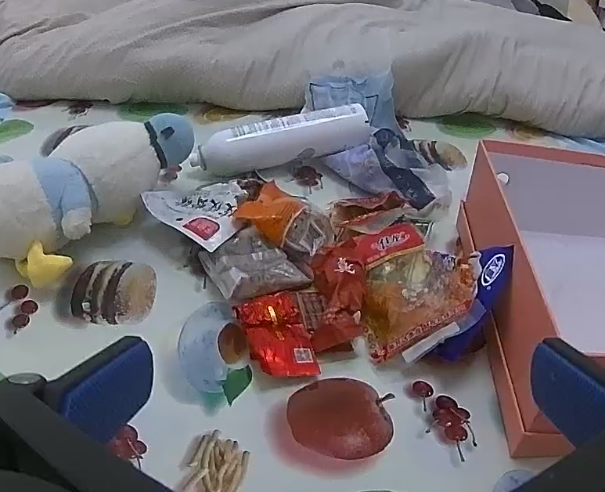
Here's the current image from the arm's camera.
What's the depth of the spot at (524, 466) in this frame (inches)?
16.7in.
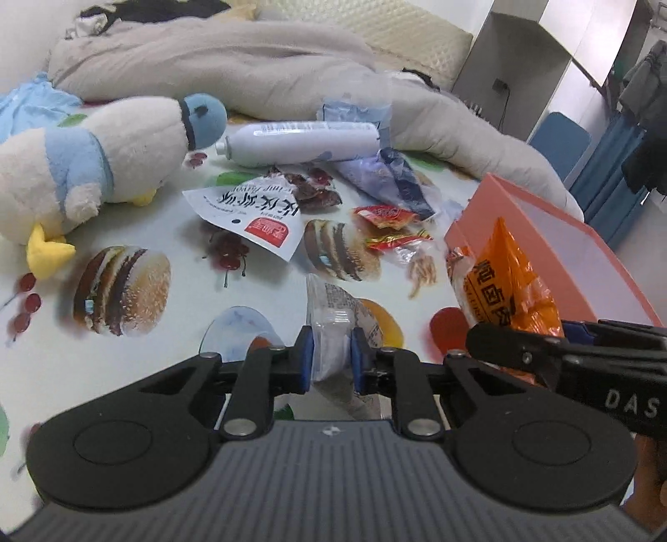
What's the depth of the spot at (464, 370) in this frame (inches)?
3.4in.
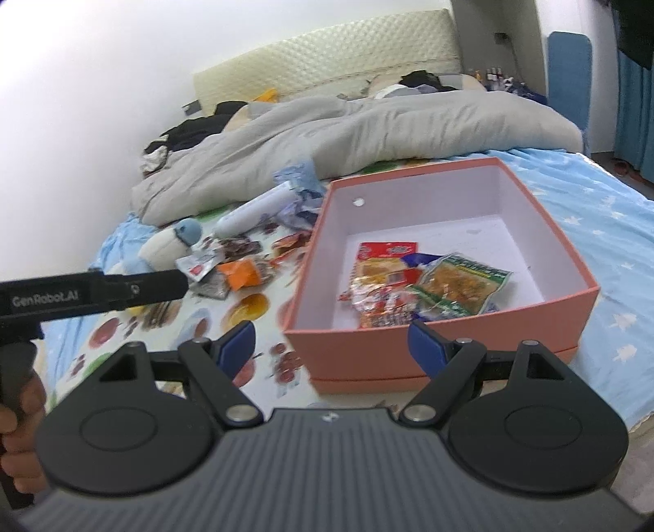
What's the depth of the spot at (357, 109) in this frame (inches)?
42.5in.
